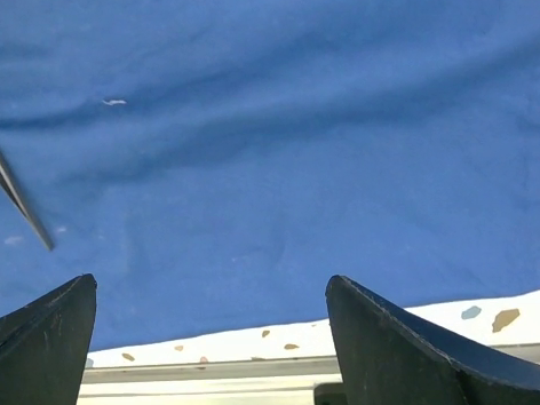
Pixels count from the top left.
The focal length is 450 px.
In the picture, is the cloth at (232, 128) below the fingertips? No.
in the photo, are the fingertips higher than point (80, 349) Yes.
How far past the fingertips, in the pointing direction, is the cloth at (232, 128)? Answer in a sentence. Ignoring sideways offset, the cloth is ahead of the fingertips along the gripper's axis by 14.3 centimetres.
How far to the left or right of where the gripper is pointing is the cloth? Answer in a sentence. The side offset from the fingertips to the cloth works out to 1.2 centimetres right.
